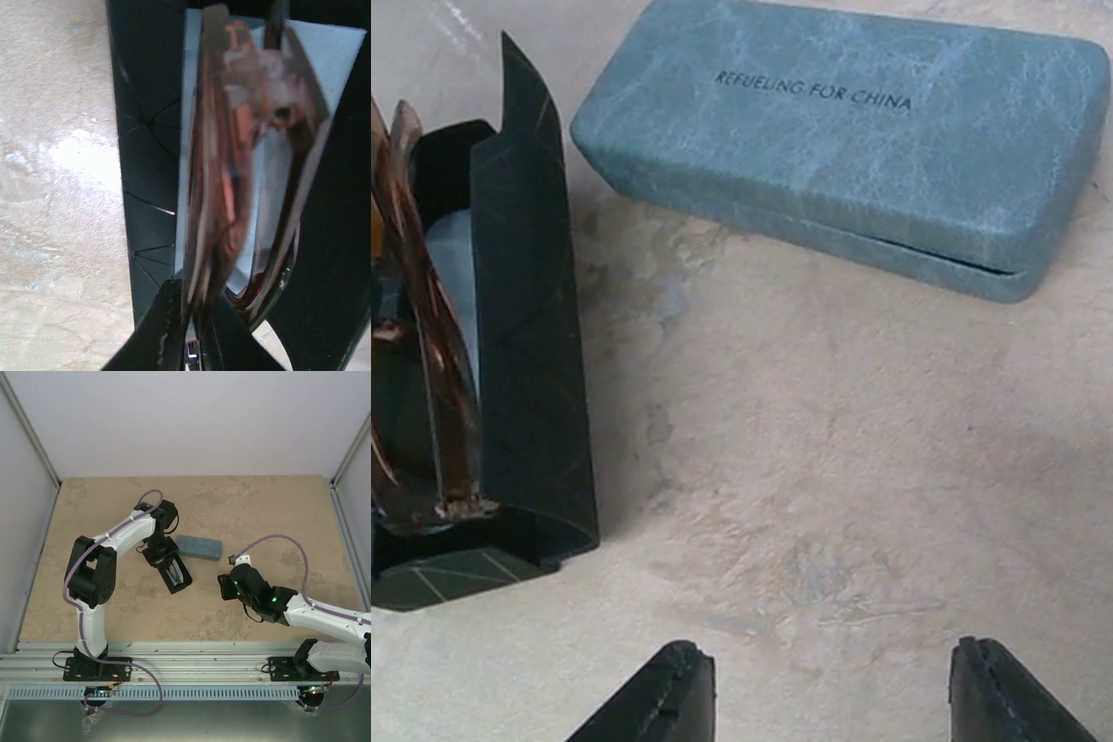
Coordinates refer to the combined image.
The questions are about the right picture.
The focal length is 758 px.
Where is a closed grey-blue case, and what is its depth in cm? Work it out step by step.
Location: (848, 131)
Edges: (806, 245), (866, 16)
Span in pixels = sqrt((866 - 806)^2 + (245 - 16)^2) = 237 px
Physical span ≈ 7.0 cm
Depth = focal length * physical span / span in pixels = 758 * 7.0 / 237 = 22.4 cm
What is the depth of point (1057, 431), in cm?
19.8
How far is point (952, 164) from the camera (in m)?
0.196
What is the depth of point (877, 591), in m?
0.196
